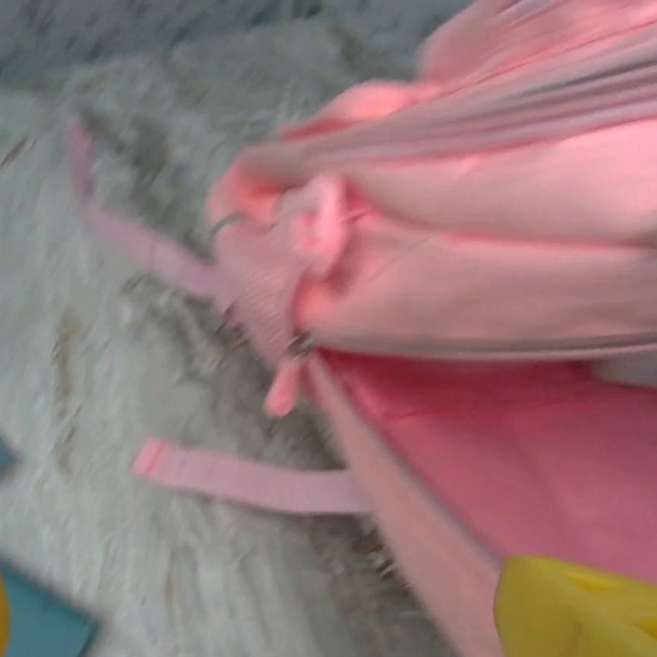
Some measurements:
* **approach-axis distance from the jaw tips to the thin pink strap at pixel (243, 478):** 20.5 centimetres.
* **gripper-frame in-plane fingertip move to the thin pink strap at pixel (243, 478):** Left 0.1 centimetres, then down 12.8 centimetres.
